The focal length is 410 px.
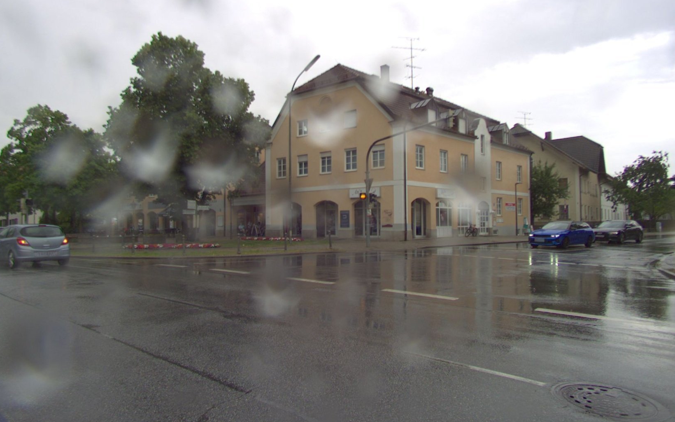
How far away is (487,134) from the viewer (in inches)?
1428

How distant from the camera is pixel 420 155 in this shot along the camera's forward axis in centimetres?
2991

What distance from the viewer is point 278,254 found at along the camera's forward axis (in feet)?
65.6

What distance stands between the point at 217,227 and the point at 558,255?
2786cm

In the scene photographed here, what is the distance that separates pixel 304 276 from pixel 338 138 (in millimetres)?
10642

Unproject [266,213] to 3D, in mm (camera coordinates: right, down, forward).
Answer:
(-6004, 218, 34543)

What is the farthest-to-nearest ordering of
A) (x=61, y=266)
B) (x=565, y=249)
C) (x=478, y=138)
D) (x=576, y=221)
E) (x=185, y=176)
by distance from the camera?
(x=576, y=221) → (x=478, y=138) → (x=185, y=176) → (x=565, y=249) → (x=61, y=266)

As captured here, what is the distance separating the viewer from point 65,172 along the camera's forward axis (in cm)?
3460

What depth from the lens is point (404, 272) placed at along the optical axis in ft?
90.8

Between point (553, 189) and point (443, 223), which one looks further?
point (553, 189)

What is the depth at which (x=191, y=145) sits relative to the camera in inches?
946

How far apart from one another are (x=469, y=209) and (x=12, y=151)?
47.6m

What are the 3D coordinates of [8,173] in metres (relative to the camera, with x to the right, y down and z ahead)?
(-39.25, -4.40, 46.72)

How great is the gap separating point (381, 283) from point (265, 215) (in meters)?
15.2

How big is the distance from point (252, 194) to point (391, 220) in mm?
13972

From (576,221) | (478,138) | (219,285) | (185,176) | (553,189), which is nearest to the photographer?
(185,176)

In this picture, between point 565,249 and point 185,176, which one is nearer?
point 565,249

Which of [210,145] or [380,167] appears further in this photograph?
[380,167]

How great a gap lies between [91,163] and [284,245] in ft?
78.3

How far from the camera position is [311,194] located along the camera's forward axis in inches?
1258

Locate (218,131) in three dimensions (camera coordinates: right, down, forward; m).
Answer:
(-7.43, -4.84, 25.16)

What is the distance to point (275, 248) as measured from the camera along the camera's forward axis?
77.0 feet

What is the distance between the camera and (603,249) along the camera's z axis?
2680 cm
